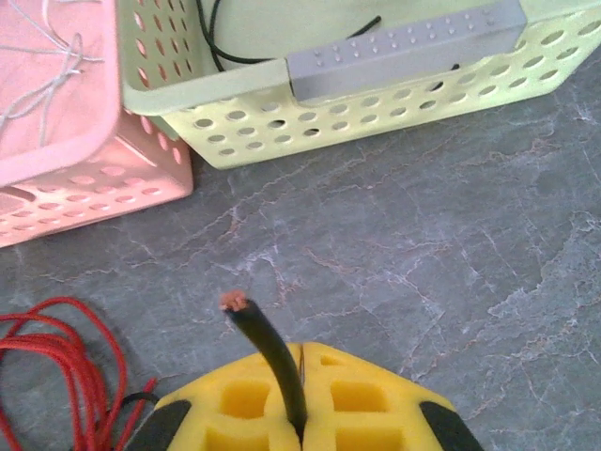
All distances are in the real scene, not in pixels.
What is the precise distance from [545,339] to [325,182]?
12.9 cm

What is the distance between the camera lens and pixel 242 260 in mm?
197

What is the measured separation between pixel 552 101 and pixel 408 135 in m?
0.078

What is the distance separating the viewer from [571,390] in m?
0.159

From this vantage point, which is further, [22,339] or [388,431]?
[22,339]

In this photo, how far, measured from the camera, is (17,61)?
25.3 centimetres

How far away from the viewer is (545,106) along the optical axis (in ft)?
0.639

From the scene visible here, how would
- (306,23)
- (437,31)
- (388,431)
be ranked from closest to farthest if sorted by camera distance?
(388,431), (437,31), (306,23)

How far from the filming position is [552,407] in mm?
159

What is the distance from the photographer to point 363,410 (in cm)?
7.2

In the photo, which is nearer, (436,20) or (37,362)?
(436,20)

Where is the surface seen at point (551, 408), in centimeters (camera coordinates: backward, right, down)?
(-15.8, 10.8, 8.1)

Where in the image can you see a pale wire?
(69, 70)

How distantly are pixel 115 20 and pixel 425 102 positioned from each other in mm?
139

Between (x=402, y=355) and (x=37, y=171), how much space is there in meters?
0.168

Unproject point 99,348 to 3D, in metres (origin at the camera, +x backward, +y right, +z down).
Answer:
(-0.195, -0.110, 0.067)

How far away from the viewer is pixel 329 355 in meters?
0.082

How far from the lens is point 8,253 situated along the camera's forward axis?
219mm
